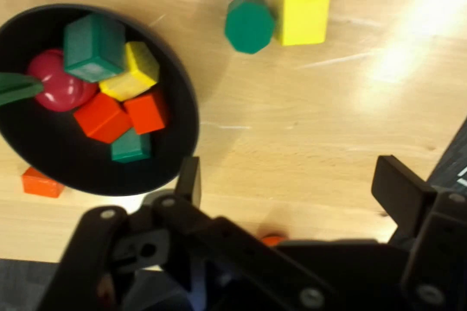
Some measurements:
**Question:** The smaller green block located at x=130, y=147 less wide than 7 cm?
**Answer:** Yes

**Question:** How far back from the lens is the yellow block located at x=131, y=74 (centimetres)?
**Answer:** Approximately 26.2 cm

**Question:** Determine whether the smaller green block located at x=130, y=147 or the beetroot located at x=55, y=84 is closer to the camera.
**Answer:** The beetroot

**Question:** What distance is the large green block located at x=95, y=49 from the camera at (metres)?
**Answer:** Approximately 0.236 m

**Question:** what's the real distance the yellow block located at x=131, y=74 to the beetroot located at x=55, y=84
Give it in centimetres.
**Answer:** Approximately 5.9 cm

